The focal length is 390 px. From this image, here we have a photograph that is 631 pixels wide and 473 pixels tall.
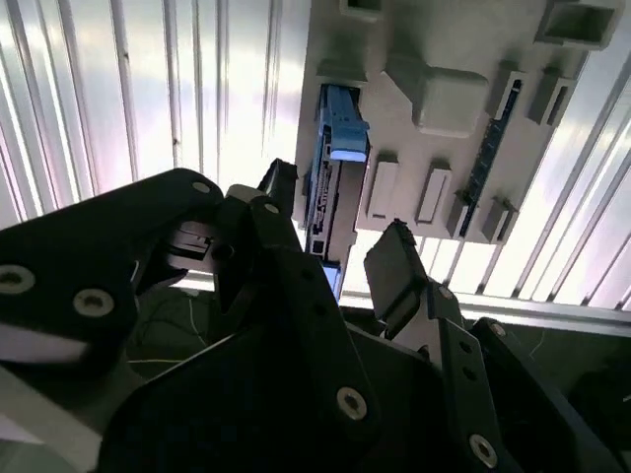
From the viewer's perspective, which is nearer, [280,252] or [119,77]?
[280,252]

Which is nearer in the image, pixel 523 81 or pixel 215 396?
pixel 215 396

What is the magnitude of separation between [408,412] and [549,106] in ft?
0.98

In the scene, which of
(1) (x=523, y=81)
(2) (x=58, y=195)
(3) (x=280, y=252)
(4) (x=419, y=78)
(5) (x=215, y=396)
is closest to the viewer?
(5) (x=215, y=396)

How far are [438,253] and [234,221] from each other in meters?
0.33

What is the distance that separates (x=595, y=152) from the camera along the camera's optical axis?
1.119 ft

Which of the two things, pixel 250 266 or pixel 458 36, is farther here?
pixel 458 36

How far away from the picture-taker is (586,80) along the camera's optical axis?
12.25 inches

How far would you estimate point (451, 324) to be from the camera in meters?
0.10

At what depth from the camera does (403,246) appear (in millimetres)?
138

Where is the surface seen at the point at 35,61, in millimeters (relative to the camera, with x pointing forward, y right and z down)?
(315, -226, -141)

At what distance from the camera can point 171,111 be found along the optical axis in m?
0.33

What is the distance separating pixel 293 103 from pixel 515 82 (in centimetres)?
17.1

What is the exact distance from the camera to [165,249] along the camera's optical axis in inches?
3.83

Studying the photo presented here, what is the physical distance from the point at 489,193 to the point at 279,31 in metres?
0.23

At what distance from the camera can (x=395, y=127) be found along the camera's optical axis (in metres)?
0.33

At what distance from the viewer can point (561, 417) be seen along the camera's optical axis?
88 mm

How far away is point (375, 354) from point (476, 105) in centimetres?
14.3

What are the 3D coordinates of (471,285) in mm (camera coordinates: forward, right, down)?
(420, 170, 54)

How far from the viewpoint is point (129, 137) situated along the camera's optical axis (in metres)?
0.35

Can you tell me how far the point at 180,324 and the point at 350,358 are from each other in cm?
161.2

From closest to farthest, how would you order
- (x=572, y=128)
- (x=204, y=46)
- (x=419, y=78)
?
(x=419, y=78) → (x=204, y=46) → (x=572, y=128)

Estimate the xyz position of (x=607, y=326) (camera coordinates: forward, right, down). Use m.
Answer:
(0.446, 0.340, 0.106)
